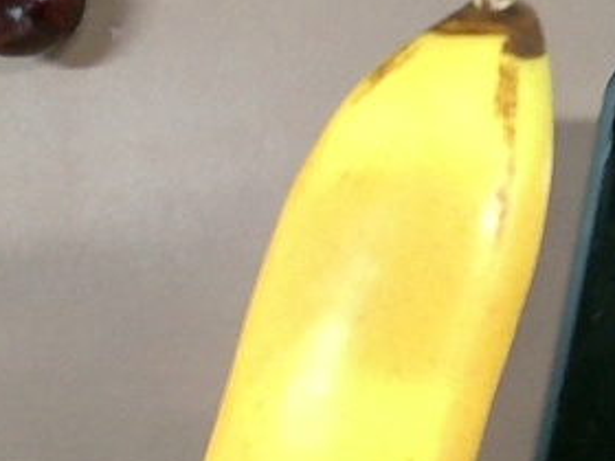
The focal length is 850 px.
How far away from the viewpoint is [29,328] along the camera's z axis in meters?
0.413

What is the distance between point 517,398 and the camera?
1.169ft

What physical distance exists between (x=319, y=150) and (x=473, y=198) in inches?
0.94

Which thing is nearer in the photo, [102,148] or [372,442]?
[372,442]

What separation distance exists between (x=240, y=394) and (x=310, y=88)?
0.269 meters

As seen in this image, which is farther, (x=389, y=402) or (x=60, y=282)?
(x=60, y=282)

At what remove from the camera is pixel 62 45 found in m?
0.402

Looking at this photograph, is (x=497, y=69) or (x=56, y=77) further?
(x=56, y=77)

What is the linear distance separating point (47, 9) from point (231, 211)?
111 millimetres

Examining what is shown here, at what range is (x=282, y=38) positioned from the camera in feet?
1.237

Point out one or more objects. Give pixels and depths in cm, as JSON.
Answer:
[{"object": "banana", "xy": [363, 448], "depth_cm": 11.1}]

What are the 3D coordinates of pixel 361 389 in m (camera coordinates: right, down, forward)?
(0.007, 0.021, 0.111)

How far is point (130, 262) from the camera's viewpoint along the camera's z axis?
398 millimetres

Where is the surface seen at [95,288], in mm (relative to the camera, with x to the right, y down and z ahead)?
(-99, 28, 403)

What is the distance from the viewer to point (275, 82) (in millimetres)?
378

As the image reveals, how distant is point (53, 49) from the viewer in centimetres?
40.4

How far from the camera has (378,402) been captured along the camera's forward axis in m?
0.111

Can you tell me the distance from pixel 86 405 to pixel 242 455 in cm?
31.0
